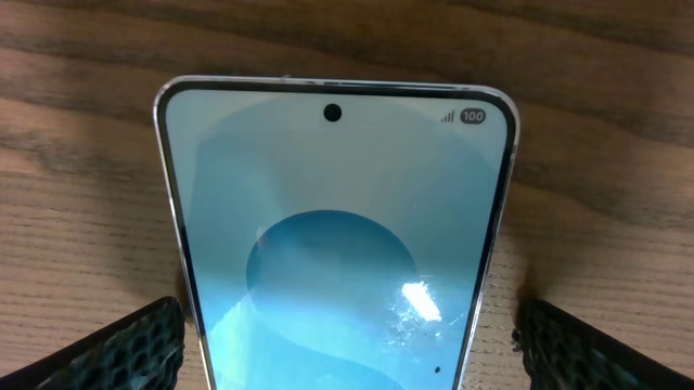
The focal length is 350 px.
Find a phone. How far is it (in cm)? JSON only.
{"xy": [338, 177], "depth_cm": 7.3}
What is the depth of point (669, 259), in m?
0.09
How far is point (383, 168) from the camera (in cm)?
7.2
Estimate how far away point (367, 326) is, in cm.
8.8
